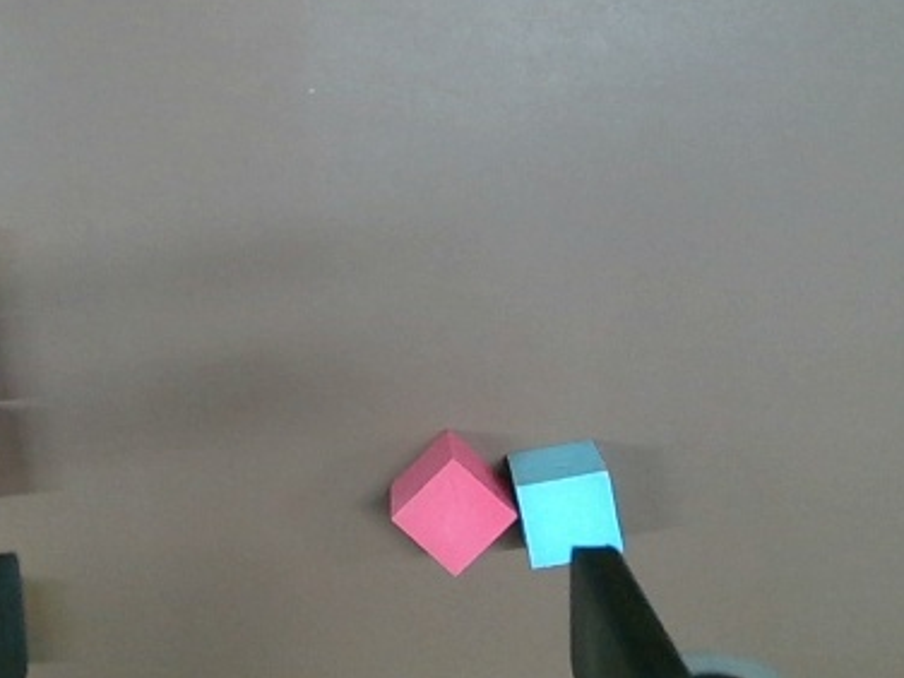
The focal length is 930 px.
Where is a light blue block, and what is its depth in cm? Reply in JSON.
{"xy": [566, 501], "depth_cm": 60.5}
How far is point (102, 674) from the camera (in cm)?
68.9
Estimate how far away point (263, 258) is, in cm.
64.8
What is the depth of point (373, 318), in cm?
65.0
